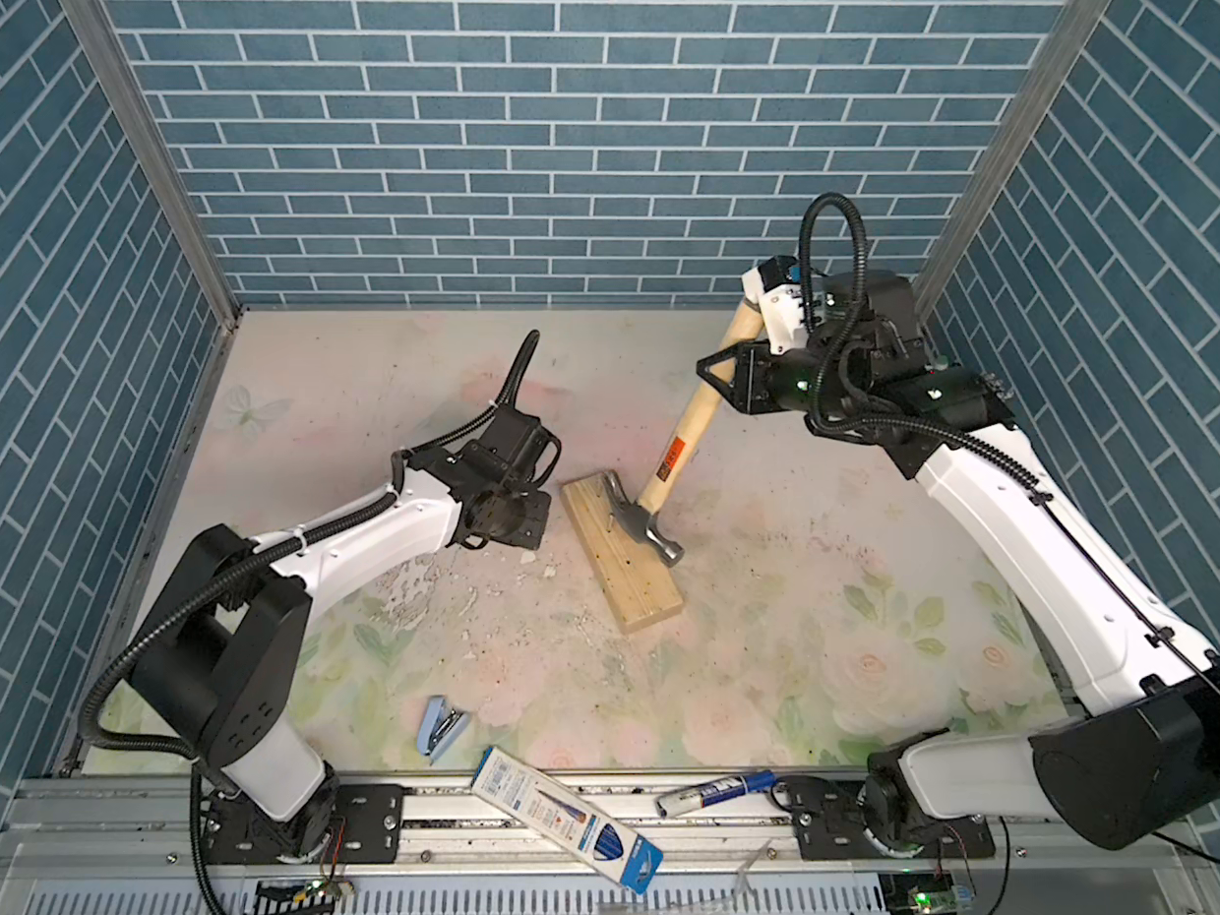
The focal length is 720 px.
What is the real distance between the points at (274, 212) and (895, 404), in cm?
93.4
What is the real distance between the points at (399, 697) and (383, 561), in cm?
36.6
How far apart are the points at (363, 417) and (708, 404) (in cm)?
55.8
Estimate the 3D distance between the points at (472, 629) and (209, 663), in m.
0.47
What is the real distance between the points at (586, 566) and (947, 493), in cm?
51.1
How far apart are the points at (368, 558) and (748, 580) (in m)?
0.57
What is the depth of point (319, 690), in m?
0.85
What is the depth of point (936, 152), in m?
1.05
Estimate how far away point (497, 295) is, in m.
1.25
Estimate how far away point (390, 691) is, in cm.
84.2
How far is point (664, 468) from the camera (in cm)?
81.6
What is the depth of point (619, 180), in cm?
107.4
